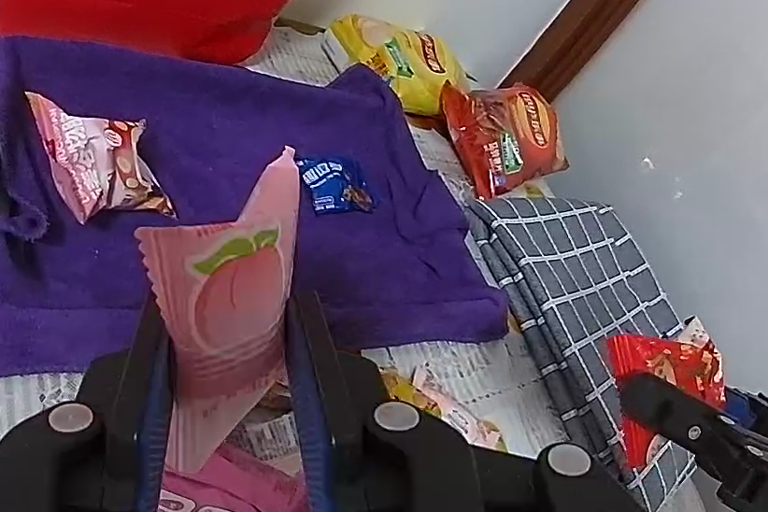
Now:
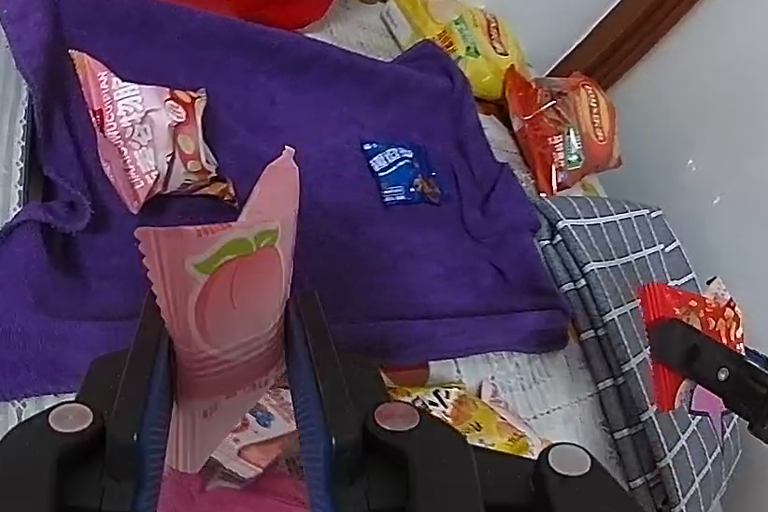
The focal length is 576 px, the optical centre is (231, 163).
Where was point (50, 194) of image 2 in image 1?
[14, 212]
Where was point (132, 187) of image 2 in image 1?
[80, 202]
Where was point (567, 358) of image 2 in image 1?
[508, 346]
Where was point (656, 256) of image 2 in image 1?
[605, 249]
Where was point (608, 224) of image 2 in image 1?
[550, 222]
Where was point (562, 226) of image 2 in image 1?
[497, 225]
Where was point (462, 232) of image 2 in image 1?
[394, 235]
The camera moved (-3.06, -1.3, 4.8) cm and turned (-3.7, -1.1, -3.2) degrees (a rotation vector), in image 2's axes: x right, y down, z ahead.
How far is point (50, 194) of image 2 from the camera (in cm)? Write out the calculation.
Same point in image 1: (14, 212)
Lens distortion: too large to triangulate
Depth ≈ 24.9 cm
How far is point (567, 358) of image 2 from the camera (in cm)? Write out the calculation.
Same point in image 1: (508, 346)
Lens distortion: too large to triangulate
Depth ≈ 35.4 cm
